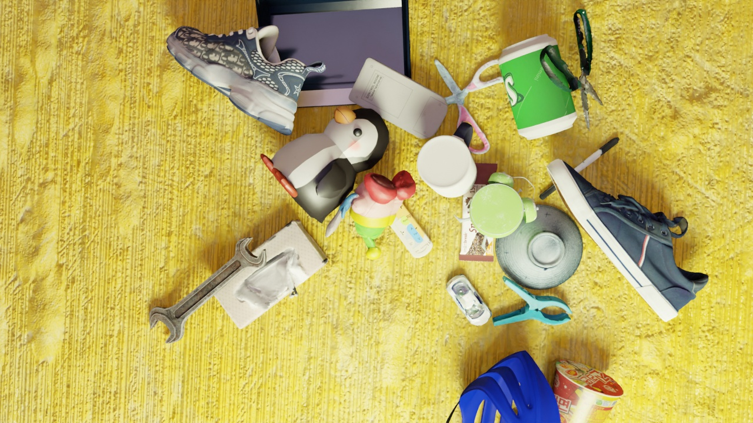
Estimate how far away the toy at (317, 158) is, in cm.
83.5
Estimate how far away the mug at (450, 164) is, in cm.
81.7
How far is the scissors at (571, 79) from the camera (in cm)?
78.7
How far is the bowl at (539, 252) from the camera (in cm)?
83.4
